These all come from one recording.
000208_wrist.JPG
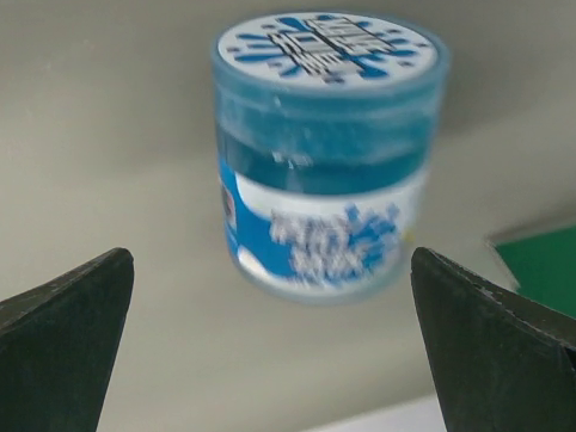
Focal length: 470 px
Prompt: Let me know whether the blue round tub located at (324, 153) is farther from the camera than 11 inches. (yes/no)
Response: No.

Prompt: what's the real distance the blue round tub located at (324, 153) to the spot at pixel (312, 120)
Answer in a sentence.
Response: I'd say 0.4 inches.

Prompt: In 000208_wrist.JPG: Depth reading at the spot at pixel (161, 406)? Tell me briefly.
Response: Estimated at 11.0 inches.

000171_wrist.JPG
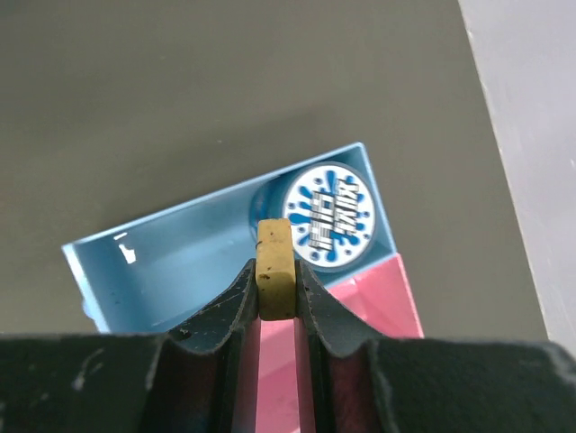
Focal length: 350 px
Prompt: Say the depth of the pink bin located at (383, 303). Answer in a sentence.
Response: The pink bin located at (383, 303) sits about 10.3 inches away.

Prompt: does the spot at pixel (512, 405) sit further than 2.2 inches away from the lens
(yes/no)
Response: No.

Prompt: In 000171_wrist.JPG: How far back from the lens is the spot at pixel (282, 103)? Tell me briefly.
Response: Close to 10.4 inches.

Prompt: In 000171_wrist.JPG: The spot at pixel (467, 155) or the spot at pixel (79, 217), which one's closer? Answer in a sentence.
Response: The spot at pixel (79, 217) is closest.

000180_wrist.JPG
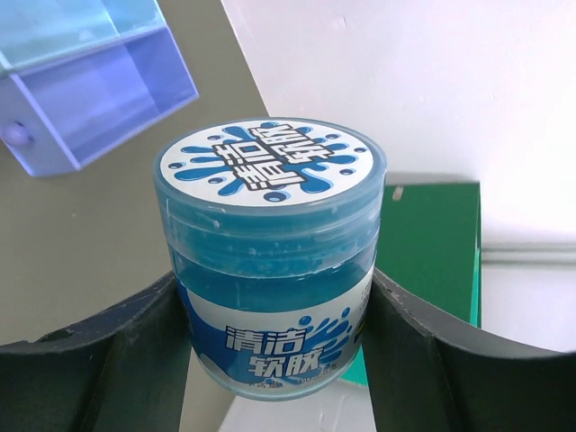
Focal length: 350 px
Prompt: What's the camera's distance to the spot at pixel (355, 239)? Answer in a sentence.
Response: The depth is 3.5 inches.

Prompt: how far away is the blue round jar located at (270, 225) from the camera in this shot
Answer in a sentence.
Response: The blue round jar located at (270, 225) sits about 3.0 inches away.

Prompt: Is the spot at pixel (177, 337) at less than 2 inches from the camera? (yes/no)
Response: No.

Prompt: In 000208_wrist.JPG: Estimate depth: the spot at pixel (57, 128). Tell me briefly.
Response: 6.4 inches from the camera.

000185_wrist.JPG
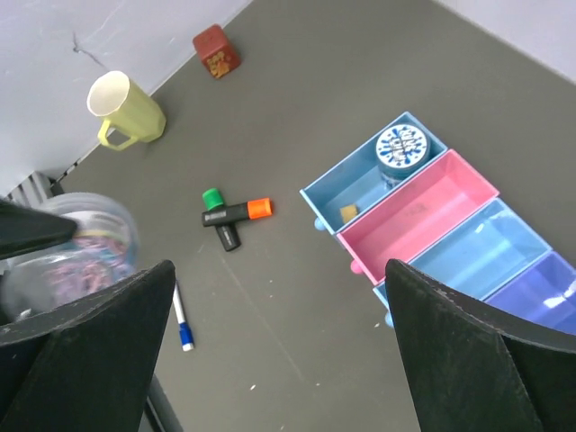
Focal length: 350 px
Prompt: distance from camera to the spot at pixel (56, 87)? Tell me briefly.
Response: 25.3 inches.

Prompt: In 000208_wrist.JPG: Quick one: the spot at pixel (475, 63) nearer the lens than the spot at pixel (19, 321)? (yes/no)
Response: No.

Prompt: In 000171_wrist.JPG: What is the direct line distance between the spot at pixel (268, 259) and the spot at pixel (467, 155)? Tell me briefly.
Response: Around 11.1 inches.

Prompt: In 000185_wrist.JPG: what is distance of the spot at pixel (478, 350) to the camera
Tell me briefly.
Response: Close to 3.1 inches.

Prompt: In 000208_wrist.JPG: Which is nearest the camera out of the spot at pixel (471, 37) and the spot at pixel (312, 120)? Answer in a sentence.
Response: That would be the spot at pixel (312, 120).

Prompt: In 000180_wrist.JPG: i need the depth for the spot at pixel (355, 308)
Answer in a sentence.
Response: The camera is 4.1 inches from the spot at pixel (355, 308).

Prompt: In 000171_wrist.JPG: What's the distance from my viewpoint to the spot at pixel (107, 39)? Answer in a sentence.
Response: I'd say 8.7 inches.

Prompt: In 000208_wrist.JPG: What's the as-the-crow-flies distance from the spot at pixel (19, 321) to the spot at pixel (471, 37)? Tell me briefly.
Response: Around 6.3 inches.

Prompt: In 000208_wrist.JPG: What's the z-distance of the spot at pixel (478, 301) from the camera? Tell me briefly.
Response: Close to 4.1 inches.

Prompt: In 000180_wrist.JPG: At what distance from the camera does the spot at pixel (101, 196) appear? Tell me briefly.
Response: 14.2 inches or so.

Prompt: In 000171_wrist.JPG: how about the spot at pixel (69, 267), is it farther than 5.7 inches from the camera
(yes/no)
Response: Yes.

